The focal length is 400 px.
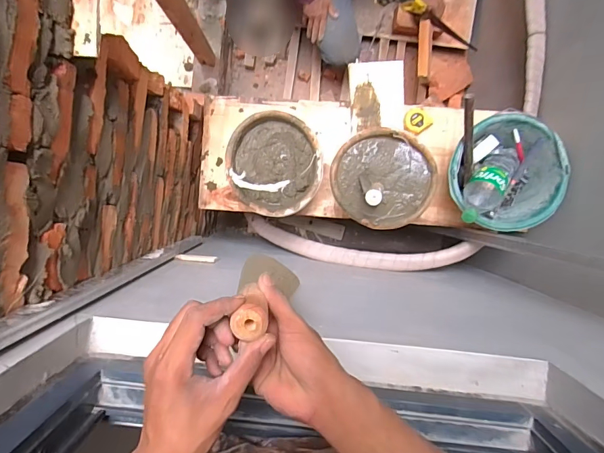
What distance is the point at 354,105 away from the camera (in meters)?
1.14

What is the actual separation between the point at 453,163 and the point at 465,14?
990 millimetres

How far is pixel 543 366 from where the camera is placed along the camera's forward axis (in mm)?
572

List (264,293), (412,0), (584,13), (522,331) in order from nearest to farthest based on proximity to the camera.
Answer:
(264,293) < (522,331) < (584,13) < (412,0)

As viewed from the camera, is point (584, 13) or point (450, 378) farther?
point (584, 13)

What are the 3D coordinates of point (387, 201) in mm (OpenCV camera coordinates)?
(219, -64, 1021)

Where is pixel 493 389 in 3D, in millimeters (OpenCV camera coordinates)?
(271, 231, 574)

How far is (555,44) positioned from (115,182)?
1172 mm

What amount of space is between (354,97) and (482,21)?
2.801 ft

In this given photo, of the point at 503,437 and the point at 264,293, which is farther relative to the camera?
the point at 503,437

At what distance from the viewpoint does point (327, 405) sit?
34.8cm

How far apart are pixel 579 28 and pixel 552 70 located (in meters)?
0.12

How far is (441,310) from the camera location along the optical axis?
824 mm

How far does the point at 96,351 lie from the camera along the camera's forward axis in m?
0.56

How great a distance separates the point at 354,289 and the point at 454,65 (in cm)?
117.4

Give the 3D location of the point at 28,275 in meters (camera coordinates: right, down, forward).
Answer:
(-0.353, 0.063, 0.502)

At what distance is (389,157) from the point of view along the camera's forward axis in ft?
3.27

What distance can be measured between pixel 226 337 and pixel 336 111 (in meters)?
0.95

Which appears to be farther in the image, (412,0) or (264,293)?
(412,0)

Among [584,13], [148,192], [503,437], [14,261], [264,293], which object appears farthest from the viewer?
[584,13]

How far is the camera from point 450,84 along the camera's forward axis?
1.55 metres

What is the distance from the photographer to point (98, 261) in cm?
68.7

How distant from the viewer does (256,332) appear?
324mm
